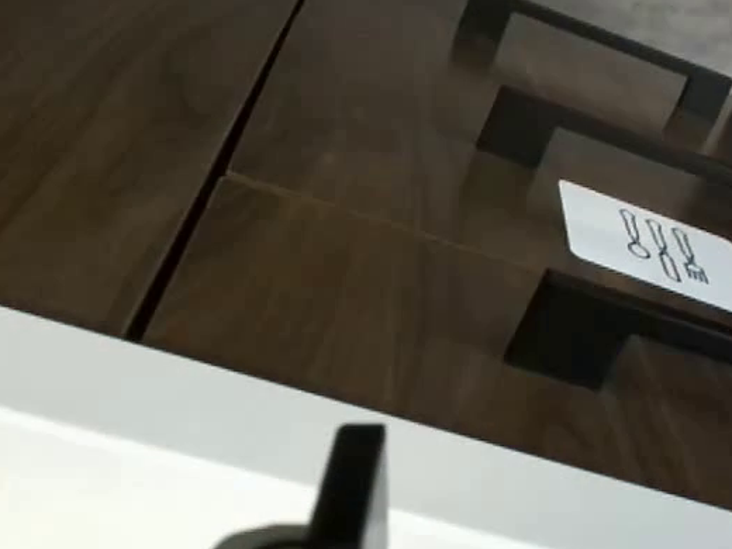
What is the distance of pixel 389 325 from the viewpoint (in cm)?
34.6

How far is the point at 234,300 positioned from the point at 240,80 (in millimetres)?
226

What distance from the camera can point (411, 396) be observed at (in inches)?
12.21

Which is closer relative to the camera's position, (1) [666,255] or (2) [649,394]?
(2) [649,394]

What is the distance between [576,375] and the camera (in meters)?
0.344

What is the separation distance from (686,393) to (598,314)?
2.26 inches

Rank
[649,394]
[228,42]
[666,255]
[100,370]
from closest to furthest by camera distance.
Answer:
[100,370]
[649,394]
[666,255]
[228,42]

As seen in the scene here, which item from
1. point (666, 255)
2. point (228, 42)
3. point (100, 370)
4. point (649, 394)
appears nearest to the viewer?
point (100, 370)

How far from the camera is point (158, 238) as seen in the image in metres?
0.354

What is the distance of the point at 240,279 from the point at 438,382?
75mm

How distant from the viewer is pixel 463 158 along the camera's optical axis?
1.738 ft

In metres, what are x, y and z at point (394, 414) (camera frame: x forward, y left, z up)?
(0.300, -0.009, -0.041)

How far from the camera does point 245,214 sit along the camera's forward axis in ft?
1.284

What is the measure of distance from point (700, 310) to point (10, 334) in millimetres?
288

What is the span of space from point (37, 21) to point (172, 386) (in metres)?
0.293

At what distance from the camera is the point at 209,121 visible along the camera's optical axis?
1.531 feet

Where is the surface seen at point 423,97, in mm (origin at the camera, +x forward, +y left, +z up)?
(608, -34, 102)

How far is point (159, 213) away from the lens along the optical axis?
37.2 cm

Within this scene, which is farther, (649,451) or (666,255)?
(666,255)

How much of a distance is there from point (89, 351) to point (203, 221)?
0.324 feet

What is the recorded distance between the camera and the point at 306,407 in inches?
11.42

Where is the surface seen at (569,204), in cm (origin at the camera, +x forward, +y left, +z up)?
(51.4, -10.2, 3.5)
